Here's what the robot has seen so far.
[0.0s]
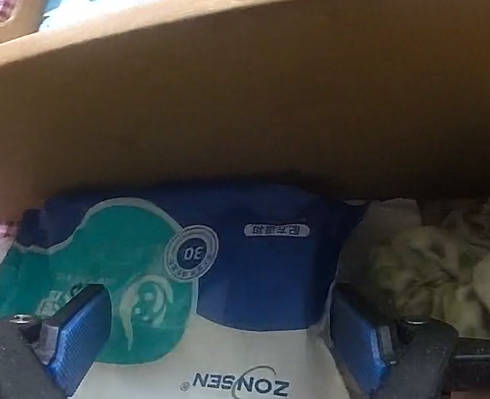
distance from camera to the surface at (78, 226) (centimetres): 17.3
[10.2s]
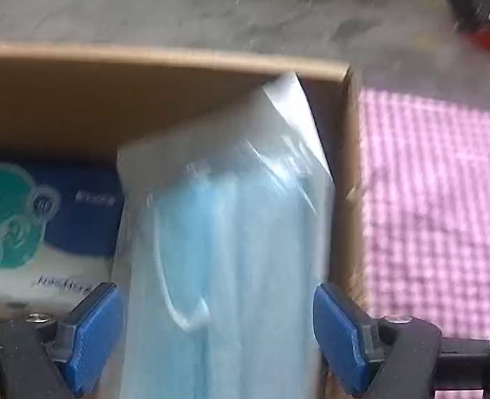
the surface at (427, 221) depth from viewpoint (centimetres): 30.5
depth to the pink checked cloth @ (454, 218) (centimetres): 30.7
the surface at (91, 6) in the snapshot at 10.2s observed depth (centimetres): 120.6
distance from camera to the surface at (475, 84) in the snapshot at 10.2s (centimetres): 105.5
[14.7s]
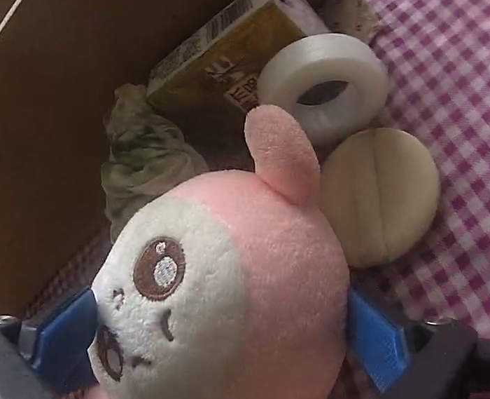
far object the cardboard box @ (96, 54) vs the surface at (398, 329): cardboard box @ (96, 54)
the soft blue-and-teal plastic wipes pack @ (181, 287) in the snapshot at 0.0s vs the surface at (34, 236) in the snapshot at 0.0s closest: soft blue-and-teal plastic wipes pack @ (181, 287) in the snapshot at 0.0s
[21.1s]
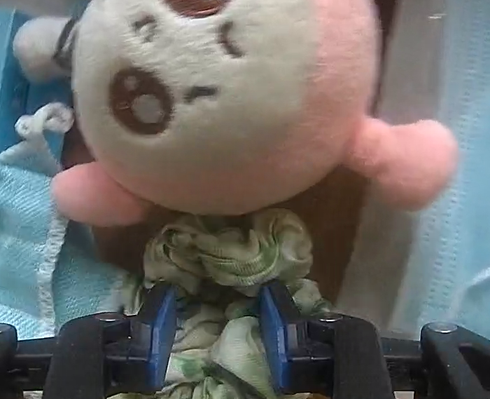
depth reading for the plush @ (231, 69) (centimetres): 11.8
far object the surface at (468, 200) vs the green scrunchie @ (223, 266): surface at (468, 200)
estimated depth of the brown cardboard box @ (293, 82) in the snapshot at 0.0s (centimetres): 12.3
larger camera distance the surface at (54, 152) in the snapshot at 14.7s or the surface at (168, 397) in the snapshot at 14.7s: surface at (54, 152) in the snapshot at 14.7s
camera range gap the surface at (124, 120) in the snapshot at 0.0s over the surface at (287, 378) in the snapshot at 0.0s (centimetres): 2.0
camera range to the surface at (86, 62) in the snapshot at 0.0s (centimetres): 12.0
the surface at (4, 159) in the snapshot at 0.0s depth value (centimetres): 17.4
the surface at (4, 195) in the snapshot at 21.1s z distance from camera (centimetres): 17.0
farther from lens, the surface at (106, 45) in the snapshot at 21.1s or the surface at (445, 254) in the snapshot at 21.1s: surface at (445, 254) in the snapshot at 21.1s
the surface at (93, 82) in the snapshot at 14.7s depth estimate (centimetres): 23.0
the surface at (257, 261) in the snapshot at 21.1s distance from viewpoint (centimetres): 13.0
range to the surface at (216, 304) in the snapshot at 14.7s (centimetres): 11.4
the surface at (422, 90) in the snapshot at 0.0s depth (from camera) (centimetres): 12.0
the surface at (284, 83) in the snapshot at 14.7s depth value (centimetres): 18.4
